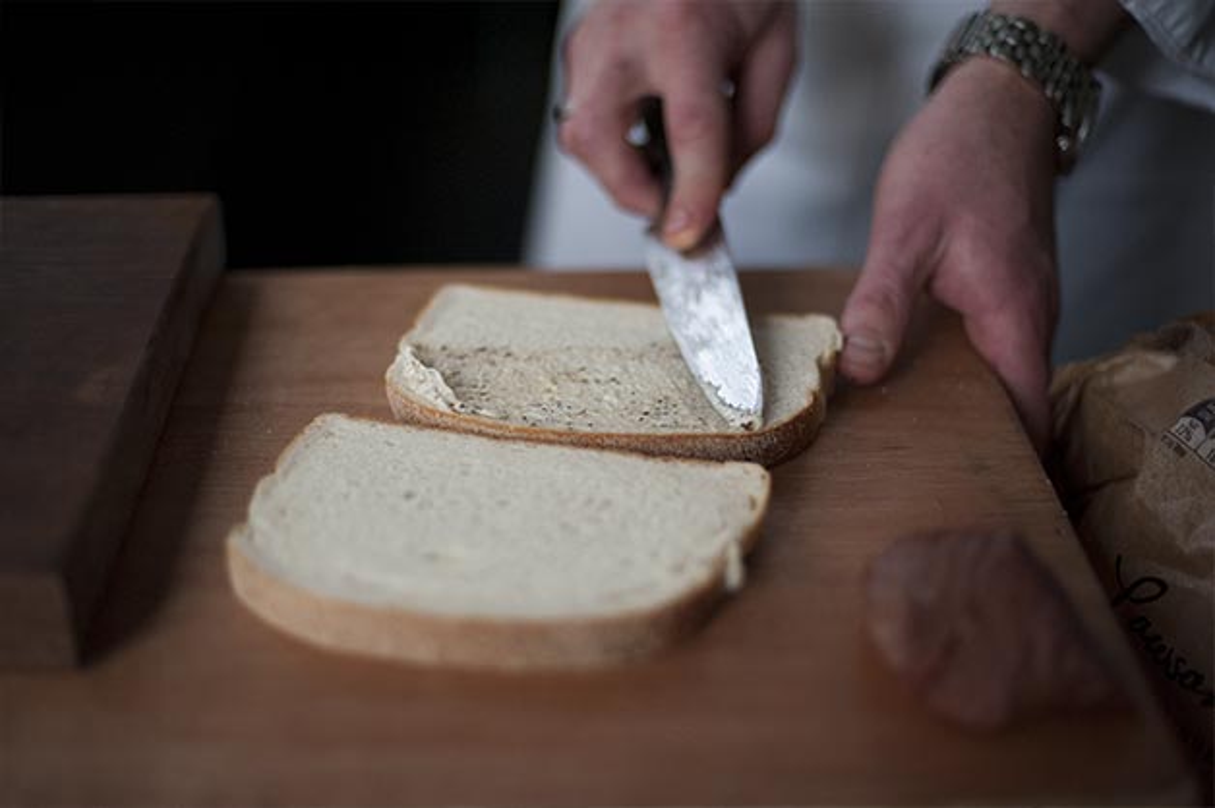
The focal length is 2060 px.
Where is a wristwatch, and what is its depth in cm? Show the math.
Pixel: (1032, 66)
Opposite edges: (962, 20), (1094, 118)
Apparent size = sqrt((1094 - 962)^2 + (118 - 20)^2) = 164 px
True size ≈ 5.7 cm
Distance from the camera = focal length * true size / apparent size = 2060 * 5.7 / 164 = 71.6 cm
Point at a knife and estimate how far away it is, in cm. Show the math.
Pixel: (703, 298)
Opposite edges: (641, 105), (745, 426)
Apparent size = sqrt((745 - 641)^2 + (426 - 105)^2) = 337 px
True size ≈ 11.1 cm
Distance from the camera = focal length * true size / apparent size = 2060 * 11.1 / 337 = 67.9 cm
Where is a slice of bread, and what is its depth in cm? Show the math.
Pixel: (488, 548)
Opposite edges: (229, 544), (747, 548)
Apparent size = sqrt((747 - 229)^2 + (548 - 544)^2) = 518 px
True size ≈ 14.3 cm
Distance from the camera = focal length * true size / apparent size = 2060 * 14.3 / 518 = 56.9 cm
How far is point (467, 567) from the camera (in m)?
0.56
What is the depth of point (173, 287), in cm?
65.9
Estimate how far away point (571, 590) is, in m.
0.55
